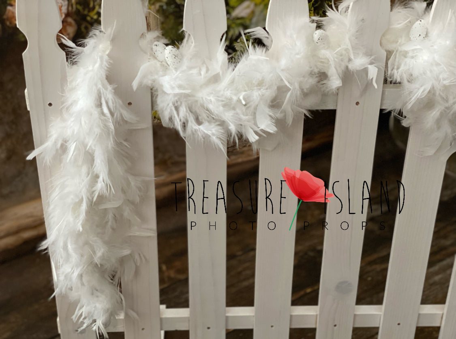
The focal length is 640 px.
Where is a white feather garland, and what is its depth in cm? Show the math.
Location: (92, 189)
Endpoints: (90, 36), (97, 331)
Size in pixels = √((97 − 90)² + (331 − 36)²) = 295 px
True size ≈ 40.0 cm
Depth = focal length × true size ÷ size in pixels = 640 × 40.0 ÷ 295 = 86.8 cm
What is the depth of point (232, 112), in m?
0.831
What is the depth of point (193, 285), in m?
0.970
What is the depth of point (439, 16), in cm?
84.0
